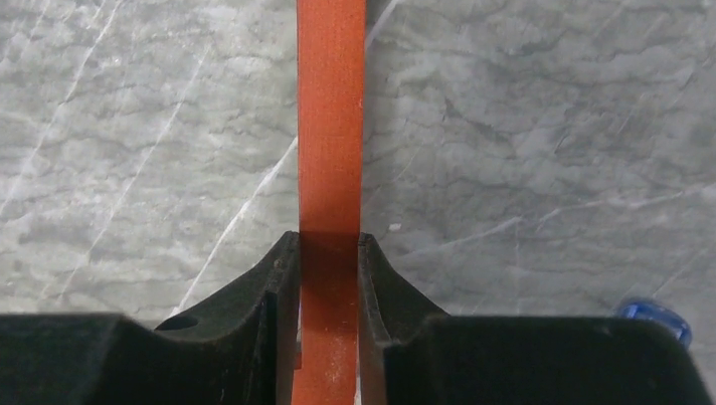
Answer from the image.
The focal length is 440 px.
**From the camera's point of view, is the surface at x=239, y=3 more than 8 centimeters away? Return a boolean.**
true

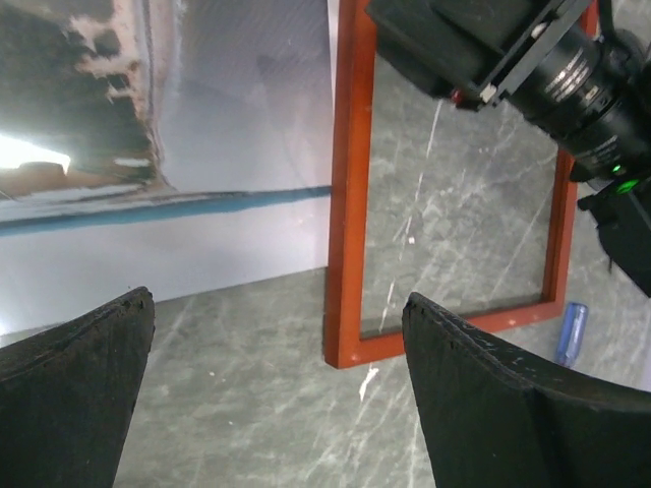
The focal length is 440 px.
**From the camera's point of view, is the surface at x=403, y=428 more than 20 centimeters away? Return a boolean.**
true

